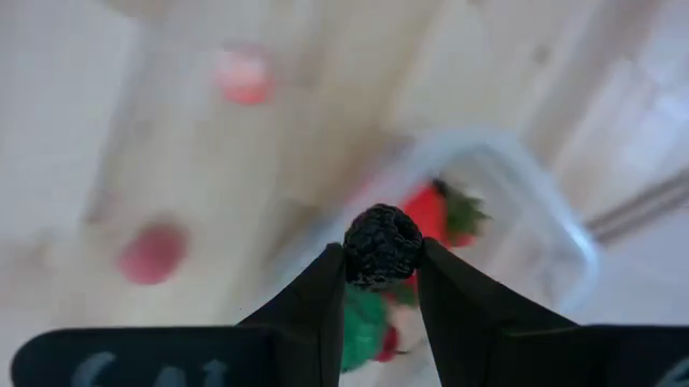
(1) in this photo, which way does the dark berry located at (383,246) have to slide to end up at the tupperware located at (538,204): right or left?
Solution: Right
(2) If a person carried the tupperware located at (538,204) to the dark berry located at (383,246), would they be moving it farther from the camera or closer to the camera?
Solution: Closer
